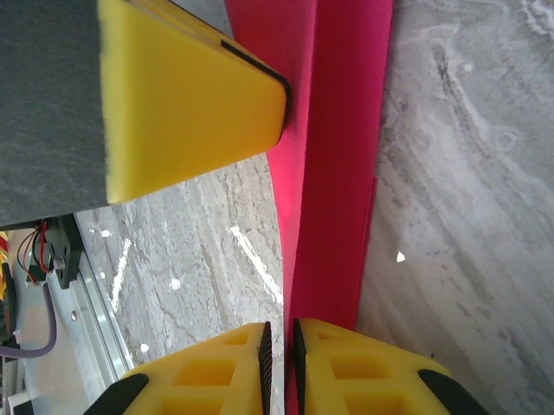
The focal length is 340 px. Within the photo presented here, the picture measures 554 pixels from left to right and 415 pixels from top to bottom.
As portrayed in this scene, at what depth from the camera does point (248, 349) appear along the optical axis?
7.3 cm

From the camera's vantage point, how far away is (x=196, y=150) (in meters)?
0.068

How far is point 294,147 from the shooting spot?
0.295 ft

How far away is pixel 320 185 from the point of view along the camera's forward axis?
0.281 feet

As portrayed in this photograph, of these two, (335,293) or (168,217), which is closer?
(335,293)

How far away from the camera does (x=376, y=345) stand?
0.073 m

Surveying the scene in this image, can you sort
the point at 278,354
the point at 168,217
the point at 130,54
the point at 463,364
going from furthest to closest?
the point at 168,217 > the point at 278,354 > the point at 463,364 > the point at 130,54

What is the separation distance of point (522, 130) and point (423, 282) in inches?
1.50

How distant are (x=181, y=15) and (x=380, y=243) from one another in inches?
3.11

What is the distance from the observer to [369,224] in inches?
3.47

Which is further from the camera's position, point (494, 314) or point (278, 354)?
point (278, 354)

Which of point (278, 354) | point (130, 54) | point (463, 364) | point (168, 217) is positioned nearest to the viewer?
point (130, 54)

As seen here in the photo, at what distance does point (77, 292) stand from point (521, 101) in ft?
1.163

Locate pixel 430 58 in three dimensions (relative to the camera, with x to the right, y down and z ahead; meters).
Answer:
(0.034, -0.033, 0.074)

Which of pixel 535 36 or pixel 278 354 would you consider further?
pixel 278 354

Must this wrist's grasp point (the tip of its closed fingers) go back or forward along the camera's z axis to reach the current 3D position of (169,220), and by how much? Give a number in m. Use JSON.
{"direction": "forward", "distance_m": 0.076}

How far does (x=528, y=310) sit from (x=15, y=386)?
907mm

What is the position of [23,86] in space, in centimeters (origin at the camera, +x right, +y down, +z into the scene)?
(-4.3, -2.1, 5.7)

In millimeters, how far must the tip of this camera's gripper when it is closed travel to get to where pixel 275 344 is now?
29

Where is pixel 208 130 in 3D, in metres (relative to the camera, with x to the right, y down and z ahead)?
(-0.014, -0.016, 0.068)

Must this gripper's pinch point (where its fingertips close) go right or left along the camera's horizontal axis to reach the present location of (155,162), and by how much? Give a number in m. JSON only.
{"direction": "left", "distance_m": 0.024}

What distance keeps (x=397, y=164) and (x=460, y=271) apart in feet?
0.092

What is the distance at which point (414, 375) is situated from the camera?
0.200 feet

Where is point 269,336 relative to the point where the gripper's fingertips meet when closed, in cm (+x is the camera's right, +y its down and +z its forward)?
(-0.3, -0.2, -0.7)

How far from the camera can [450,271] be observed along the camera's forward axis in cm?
7.5

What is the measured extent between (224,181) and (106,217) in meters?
0.147

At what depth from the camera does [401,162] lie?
3.21 inches
